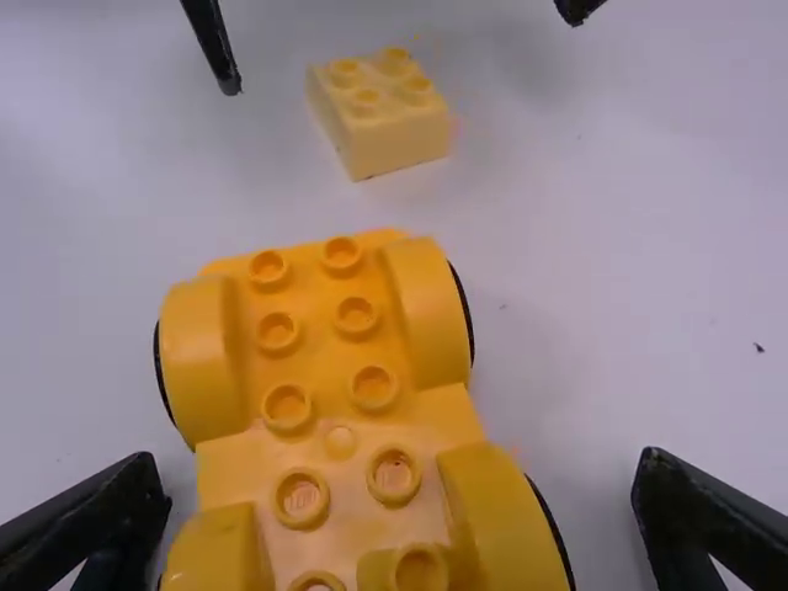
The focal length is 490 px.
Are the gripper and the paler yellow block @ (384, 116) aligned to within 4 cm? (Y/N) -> N
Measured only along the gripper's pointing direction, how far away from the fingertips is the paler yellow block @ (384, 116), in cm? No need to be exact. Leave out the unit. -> 8
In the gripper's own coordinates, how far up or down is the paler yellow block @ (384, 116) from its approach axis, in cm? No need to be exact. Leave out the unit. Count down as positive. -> -6
